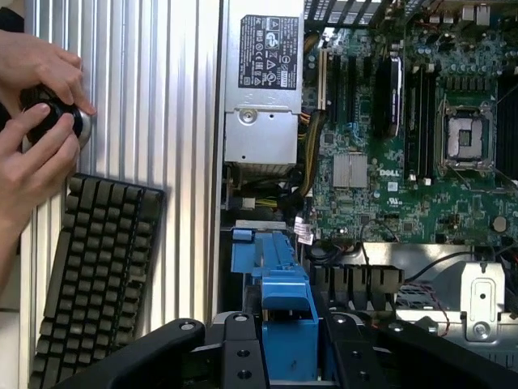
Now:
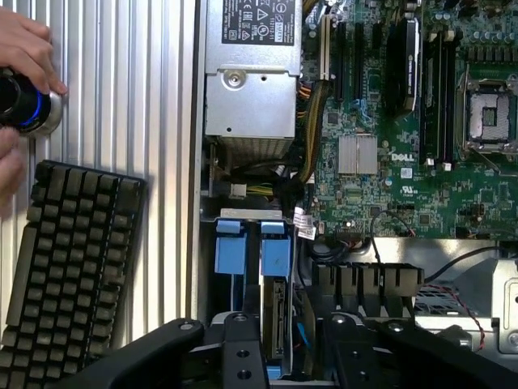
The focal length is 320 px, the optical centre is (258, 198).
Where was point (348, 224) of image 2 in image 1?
[341, 230]
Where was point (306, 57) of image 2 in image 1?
[306, 84]
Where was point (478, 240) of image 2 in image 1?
[455, 245]
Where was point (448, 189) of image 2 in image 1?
[429, 200]
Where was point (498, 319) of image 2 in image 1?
[465, 313]
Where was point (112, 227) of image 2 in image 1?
[135, 232]
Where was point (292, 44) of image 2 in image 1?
[295, 88]
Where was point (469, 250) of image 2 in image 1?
[447, 253]
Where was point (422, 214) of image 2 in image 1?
[406, 222]
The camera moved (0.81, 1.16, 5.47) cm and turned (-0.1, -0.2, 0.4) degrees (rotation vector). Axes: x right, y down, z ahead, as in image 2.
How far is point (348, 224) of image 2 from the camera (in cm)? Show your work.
In image 1: (341, 230)
Lens distortion: small
Corrected for the turn = (341, 230) rotated by (0.1, 0.2, -0.4) degrees = (342, 229)
Disparity in x = 342 - 348 = -6 px, too small to triangulate
Estimated depth ≈ 36.0 cm
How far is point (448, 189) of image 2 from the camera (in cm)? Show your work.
In image 1: (429, 200)
Lens distortion: small
Corrected for the turn = (429, 200) rotated by (0.1, 0.2, -0.4) degrees = (430, 198)
Disparity in x = 430 - 448 = -18 px
Pixels from centre = 430 - 258 = 172 px
Depth = (focal length · move right - pixels from centre · move ahead) / disparity = (320 · 0.81 - 172 · 5.47) / (-18) = (259.2 - 940.84) / (-18) = -681.64 / (-18) = 37.9 cm
